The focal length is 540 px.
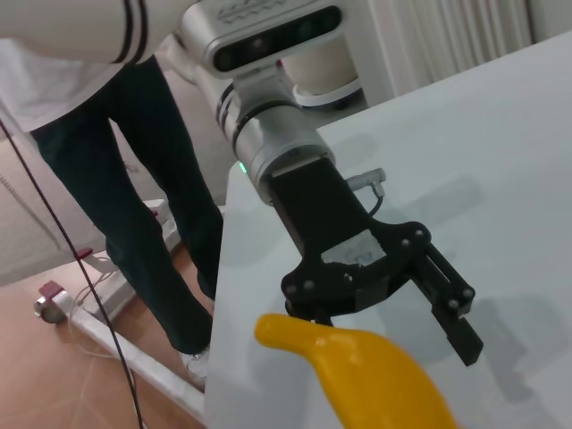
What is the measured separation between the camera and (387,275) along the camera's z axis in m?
0.28

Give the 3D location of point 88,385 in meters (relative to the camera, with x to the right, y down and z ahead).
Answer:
(-0.633, 0.532, 1.710)

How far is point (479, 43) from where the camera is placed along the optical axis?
5.254 ft

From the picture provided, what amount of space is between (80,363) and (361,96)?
1.56 metres

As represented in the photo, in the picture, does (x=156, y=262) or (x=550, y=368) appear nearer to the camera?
(x=550, y=368)

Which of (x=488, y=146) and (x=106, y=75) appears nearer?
(x=488, y=146)

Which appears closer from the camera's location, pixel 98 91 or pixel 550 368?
pixel 550 368

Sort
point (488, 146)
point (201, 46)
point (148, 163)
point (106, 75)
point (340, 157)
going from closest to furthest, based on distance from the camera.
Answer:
point (201, 46), point (488, 146), point (340, 157), point (106, 75), point (148, 163)

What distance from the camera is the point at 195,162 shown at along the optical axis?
130.7cm

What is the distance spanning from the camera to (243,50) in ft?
1.02

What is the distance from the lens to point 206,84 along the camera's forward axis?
0.41 metres

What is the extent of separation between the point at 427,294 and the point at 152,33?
28.3 cm

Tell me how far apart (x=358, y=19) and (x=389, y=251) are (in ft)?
5.36

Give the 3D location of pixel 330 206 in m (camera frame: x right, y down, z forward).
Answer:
(0.023, -0.005, 0.318)

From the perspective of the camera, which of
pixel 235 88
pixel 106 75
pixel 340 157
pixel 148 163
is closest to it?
pixel 235 88

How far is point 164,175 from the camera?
50.15 inches

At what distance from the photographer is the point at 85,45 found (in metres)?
0.39

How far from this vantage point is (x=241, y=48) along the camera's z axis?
0.31 meters

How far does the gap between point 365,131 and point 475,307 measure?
0.32 meters

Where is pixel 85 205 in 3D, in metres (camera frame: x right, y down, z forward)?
(-0.444, -0.023, 1.174)

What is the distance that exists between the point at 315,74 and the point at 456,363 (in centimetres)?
214.1

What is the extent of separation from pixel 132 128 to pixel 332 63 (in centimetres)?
131.3

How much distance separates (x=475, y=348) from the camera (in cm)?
26.3
